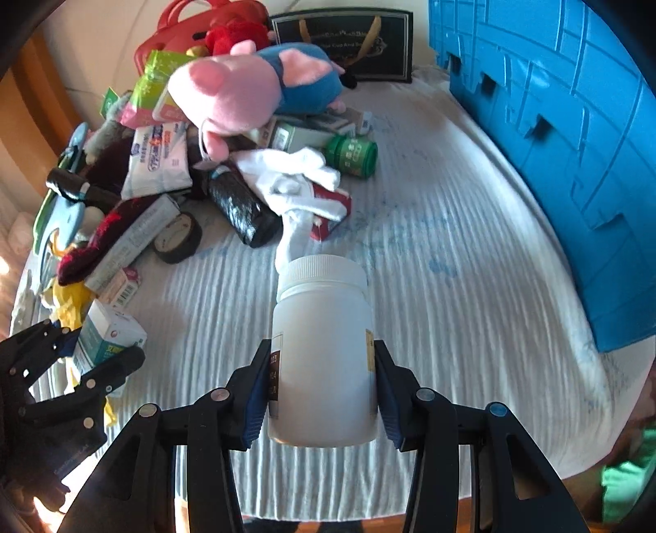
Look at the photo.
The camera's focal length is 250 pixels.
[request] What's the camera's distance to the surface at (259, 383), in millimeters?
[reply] 85 millimeters
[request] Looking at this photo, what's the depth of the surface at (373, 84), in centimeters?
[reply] 40.1 centimeters
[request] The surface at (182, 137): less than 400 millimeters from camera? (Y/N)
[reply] Y
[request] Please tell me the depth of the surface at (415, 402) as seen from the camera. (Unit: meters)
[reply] 0.071 meters
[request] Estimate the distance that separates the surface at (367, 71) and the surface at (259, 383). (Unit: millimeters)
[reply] 585 millimeters
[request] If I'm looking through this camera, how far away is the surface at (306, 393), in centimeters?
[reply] 8.3 centimeters
